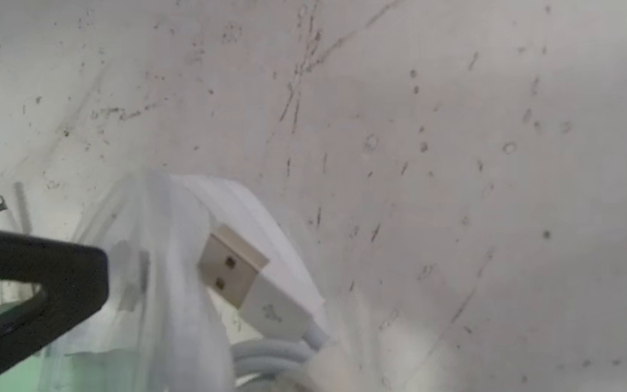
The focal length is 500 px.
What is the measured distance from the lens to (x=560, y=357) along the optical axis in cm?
9.8

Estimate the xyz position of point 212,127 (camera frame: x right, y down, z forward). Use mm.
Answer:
(-30, -19, 161)

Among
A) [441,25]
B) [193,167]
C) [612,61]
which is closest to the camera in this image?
[612,61]

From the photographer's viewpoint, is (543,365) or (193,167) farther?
(193,167)

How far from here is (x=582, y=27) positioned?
0.099 metres

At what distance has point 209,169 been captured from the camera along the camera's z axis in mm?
160

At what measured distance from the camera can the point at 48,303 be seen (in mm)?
127

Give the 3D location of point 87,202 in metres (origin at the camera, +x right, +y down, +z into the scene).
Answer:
(-0.081, 0.003, 0.197)

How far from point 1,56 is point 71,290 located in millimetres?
155

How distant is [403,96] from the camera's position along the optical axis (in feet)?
0.401

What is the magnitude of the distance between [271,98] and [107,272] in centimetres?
6.0

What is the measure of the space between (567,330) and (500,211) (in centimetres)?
2.7

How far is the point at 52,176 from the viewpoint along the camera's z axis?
21.1 cm

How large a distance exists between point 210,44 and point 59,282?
0.078m

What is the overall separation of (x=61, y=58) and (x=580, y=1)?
0.188 meters

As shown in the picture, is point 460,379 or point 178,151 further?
point 178,151

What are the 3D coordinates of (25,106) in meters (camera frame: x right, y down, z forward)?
(-0.116, -0.034, 0.225)

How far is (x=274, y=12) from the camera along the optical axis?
0.148m

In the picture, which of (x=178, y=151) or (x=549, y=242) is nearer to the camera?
(x=549, y=242)

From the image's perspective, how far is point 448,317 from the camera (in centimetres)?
11.3

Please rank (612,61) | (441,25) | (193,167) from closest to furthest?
(612,61) → (441,25) → (193,167)

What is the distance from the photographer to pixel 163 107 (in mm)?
174

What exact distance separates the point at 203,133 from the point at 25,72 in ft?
0.354
